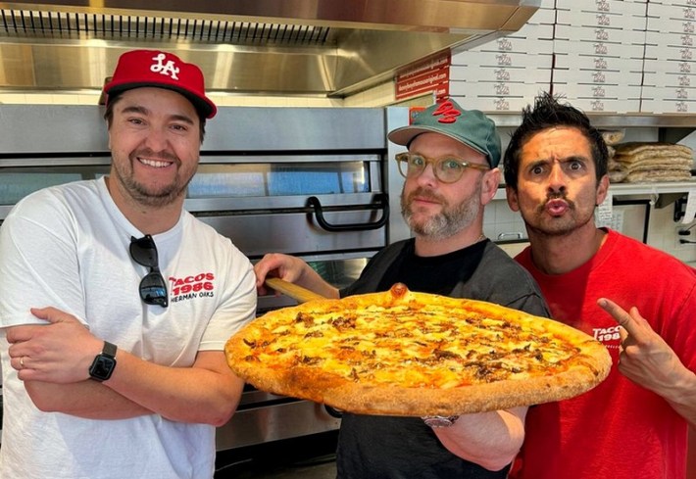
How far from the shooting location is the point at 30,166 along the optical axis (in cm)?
169

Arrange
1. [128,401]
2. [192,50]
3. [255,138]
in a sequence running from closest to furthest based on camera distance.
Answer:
[128,401]
[255,138]
[192,50]

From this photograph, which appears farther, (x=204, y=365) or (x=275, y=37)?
(x=275, y=37)

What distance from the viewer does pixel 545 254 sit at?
4.84 feet

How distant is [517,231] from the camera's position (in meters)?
3.34

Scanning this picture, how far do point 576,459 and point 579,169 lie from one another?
2.53 ft

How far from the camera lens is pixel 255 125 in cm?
189

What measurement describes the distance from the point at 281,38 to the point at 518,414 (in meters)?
2.27

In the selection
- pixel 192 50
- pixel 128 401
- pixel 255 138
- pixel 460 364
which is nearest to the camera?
pixel 460 364

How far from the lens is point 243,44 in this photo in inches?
105

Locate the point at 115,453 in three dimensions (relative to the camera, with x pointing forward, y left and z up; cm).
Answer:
(127, 57, -53)

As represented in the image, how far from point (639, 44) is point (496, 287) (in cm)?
235

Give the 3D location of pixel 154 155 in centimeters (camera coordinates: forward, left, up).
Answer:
(138, 52, 22)

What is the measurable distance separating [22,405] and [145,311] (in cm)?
36

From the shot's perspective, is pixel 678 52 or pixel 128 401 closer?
pixel 128 401

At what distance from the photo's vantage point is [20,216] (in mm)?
1248

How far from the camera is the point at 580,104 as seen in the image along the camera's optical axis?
9.19 ft

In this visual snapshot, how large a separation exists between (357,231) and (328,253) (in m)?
0.14

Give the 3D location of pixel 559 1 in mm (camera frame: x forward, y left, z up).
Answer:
(2646, -1084, 1222)

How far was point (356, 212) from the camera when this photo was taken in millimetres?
2070

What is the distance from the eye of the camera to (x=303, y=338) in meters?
1.16

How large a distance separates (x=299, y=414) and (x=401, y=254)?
2.68 feet
